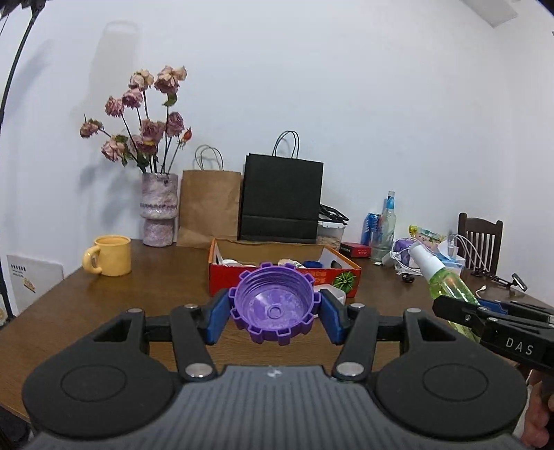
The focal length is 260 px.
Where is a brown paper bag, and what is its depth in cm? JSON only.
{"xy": [208, 208], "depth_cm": 83.5}
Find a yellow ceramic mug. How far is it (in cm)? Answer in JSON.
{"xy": [110, 255], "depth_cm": 49.4}
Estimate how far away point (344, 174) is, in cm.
96.3
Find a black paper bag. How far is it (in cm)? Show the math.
Position in the image: (281, 199)
Opposite edges: (243, 183), (320, 190)
Apparent size = sqrt((320 - 243)^2 + (190 - 183)^2) = 77 px
Physical size: about 25.5 cm
Depth = focal length * physical size / apparent size = 260 * 25.5 / 77 = 86.1 cm
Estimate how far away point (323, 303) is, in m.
0.130
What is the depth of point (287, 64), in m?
0.841
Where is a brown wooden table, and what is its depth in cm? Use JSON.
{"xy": [166, 287], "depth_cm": 50.5}
